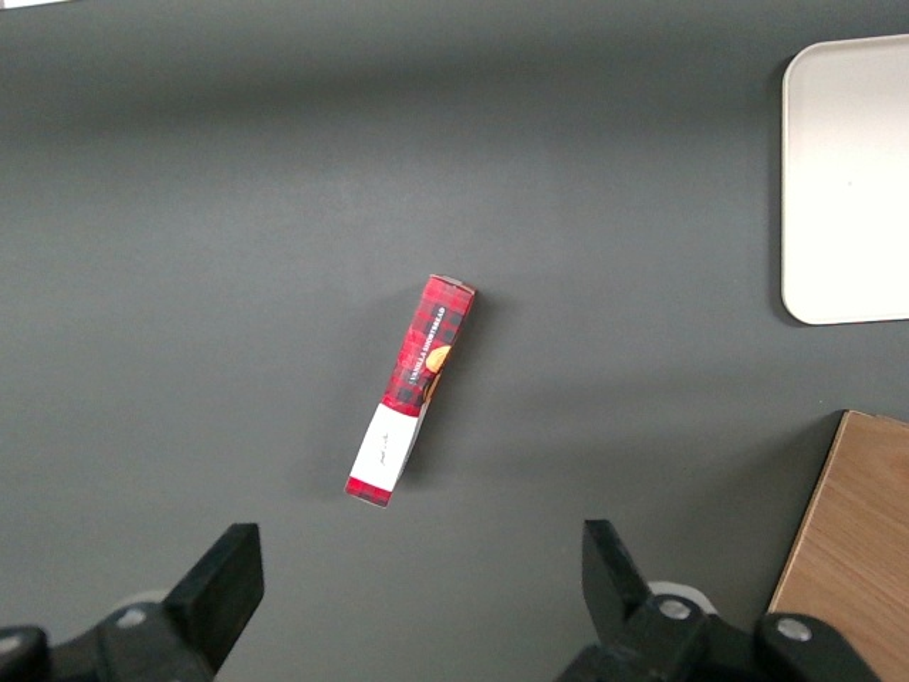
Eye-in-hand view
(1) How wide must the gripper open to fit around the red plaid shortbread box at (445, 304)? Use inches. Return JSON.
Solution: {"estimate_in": 1.6}
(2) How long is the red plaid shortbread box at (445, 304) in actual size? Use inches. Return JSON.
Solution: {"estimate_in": 8.5}
